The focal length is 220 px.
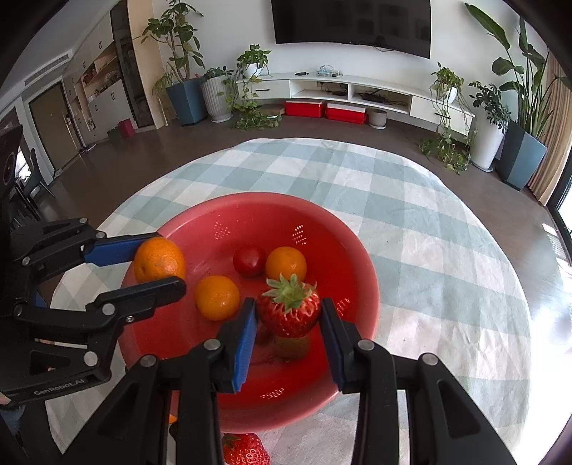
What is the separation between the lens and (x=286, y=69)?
191.8 centimetres

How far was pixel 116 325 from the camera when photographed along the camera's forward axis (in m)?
0.071

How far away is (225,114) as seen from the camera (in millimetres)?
2212

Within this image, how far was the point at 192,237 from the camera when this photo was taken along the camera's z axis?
19.6 cm

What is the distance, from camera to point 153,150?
1945 mm

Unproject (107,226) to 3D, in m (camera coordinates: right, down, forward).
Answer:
(-0.321, -0.038, 0.295)

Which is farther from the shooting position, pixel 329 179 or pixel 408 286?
pixel 329 179

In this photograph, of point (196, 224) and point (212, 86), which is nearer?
point (196, 224)

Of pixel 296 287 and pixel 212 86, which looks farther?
pixel 212 86

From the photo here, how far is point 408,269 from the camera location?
7.72 inches

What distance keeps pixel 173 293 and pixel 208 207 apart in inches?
4.39

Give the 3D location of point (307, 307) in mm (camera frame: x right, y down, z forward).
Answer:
(10, 29, 105)

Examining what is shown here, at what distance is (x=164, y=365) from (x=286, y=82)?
2.449 meters

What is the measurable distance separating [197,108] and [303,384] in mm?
3032

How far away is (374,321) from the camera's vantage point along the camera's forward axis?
116mm

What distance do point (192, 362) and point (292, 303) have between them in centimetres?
5.7

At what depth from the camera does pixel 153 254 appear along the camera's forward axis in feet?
0.352

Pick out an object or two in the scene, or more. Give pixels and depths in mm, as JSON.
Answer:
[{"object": "pale green-and-white checked cloth", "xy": [411, 215], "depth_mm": 244}, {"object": "round red plastic colander bowl", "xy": [358, 250], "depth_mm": 153}, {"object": "green leafy cap", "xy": [289, 309], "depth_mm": 103}]
